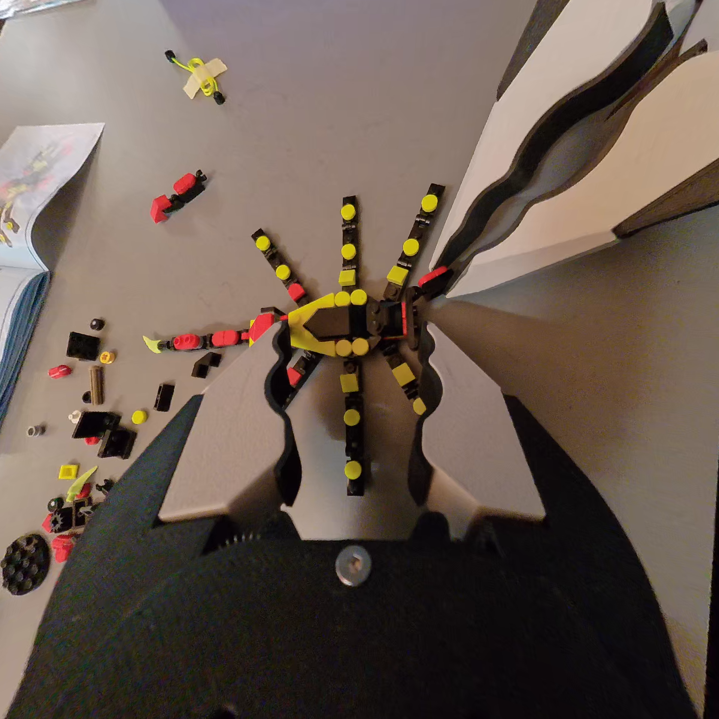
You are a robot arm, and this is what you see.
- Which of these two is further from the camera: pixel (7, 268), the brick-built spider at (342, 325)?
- Pixel (7, 268)
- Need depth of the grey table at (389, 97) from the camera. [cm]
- 18.4 centimetres
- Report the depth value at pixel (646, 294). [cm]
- 13.5 centimetres
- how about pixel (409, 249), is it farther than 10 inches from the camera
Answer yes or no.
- No
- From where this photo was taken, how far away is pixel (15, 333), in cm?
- 20.7 centimetres
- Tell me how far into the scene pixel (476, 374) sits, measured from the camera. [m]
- 0.101 metres
